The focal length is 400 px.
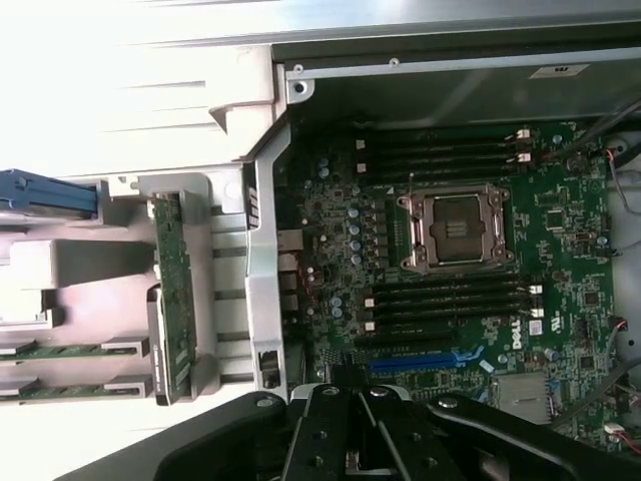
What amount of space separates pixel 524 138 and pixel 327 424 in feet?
1.097

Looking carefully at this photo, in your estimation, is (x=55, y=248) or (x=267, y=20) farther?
(x=267, y=20)

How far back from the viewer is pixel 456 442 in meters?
0.097

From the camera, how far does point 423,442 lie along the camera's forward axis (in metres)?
0.082

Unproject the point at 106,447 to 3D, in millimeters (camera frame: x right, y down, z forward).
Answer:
(-203, 192, 372)

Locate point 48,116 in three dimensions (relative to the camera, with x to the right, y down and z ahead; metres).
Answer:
(-0.257, -0.122, 0.370)

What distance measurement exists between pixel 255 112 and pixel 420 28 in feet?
0.811

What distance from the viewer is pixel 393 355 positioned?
0.357 m

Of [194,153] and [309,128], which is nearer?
[309,128]

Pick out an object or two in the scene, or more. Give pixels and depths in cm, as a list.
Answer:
- green motherboard (471,290): 35.4 cm

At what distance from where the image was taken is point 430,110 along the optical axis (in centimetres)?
31.8

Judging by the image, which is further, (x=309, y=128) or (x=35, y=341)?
(x=35, y=341)

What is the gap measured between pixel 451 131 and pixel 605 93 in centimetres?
11.5

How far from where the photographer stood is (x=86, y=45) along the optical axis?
1.211 feet

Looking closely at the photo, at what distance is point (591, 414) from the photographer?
0.360m

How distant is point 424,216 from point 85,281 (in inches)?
10.62

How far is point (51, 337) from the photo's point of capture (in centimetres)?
36.3

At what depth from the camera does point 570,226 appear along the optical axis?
1.172 feet
